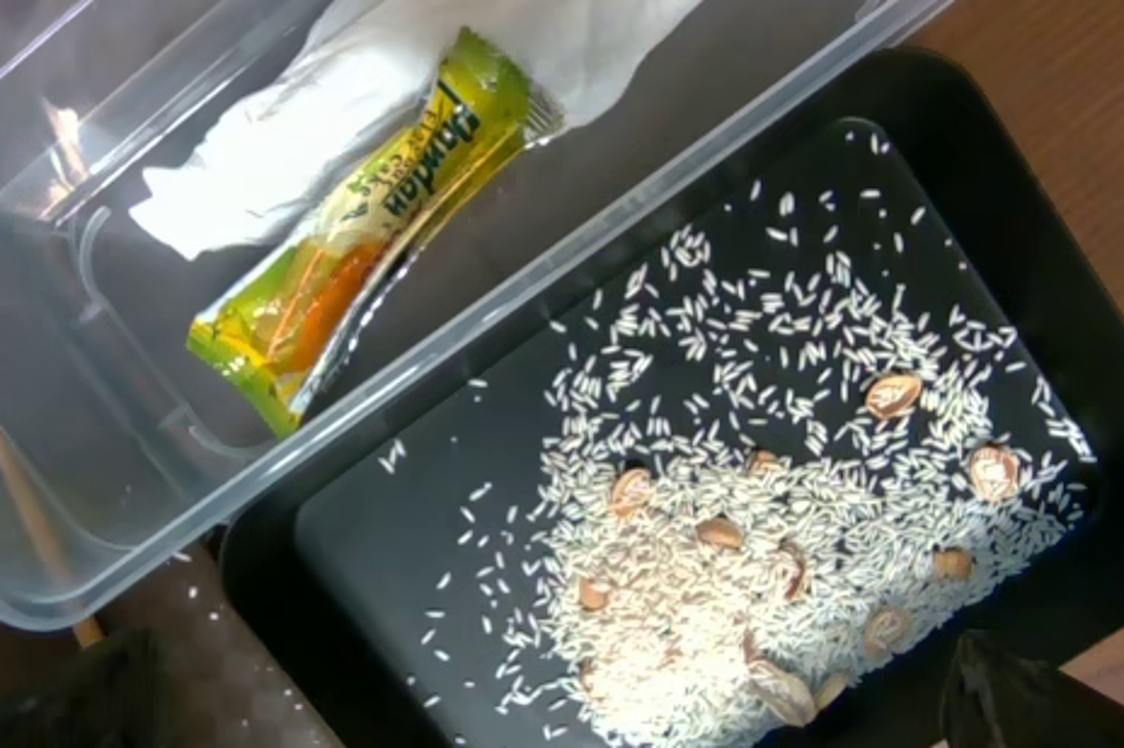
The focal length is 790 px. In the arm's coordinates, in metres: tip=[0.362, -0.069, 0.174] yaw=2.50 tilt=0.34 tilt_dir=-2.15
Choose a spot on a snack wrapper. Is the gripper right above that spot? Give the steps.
Snack wrapper: at (362, 223)
Spot straight below the gripper: (561, 468)
Gap right in the image ≈ -0.060 m
Gap up in the image ≈ 0.080 m
Image right, in the arm's axes = (cos(yaw), sin(yaw)) = (cos(2.50), sin(2.50)) = (-0.801, 0.598)
Image up, in the arm's axes = (-sin(yaw), cos(yaw)) = (-0.598, -0.801)
Move = gap right × image right + gap up × image up = -0.060 × (-0.801, 0.598) + 0.080 × (-0.598, -0.801) = (0.000, -0.100) m
Target = tip + move = (0.362, -0.069) + (0.000, -0.100) = (0.362, -0.169) m
Distance to move = √(0.000² + (-0.100)²) = 0.100 m
Lined up (within 0.02 m)? 0.100 ≥ 0.02, so no
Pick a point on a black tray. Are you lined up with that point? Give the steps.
Black tray: at (1062, 320)
Spot straight below the gripper: (561, 468)
Gap right in the image ≈ 0.160 m
Gap up in the image ≈ 0.052 m
Image right, in the arm's axes = (cos(yaw), sin(yaw)) = (cos(2.50), sin(2.50)) = (-0.801, 0.598)
Image up, in the arm's axes = (-sin(yaw), cos(yaw)) = (-0.598, -0.801)
Move = gap right × image right + gap up × image up = 0.160 × (-0.801, 0.598) + 0.052 × (-0.598, -0.801) = (-0.159, 0.054) m
Target = tip + move = (0.362, -0.069) + (-0.159, 0.054) = (0.203, -0.015) m
Distance to move = √((-0.159)² + 0.054²) = 0.168 m
Lined up (within 0.02 m)? 0.168 ≥ 0.02, so no
